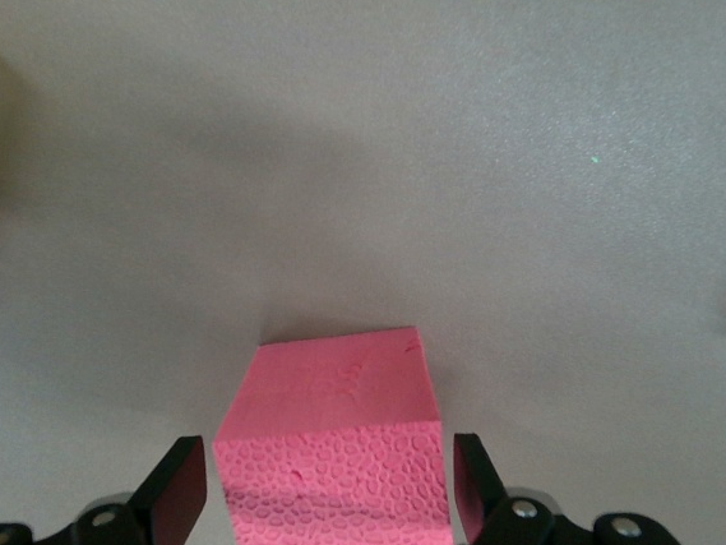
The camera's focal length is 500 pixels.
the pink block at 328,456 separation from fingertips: 4 centimetres.
